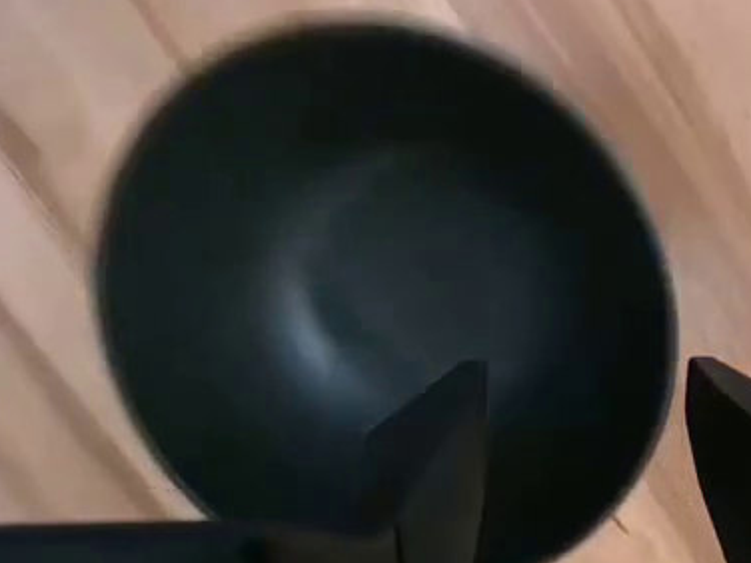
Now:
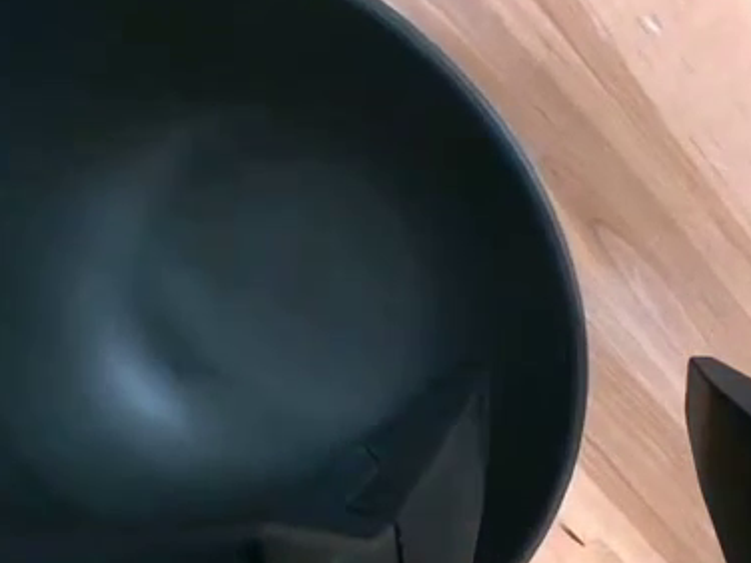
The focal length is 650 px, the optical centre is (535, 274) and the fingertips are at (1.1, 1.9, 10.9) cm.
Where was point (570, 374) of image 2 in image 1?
[661, 370]
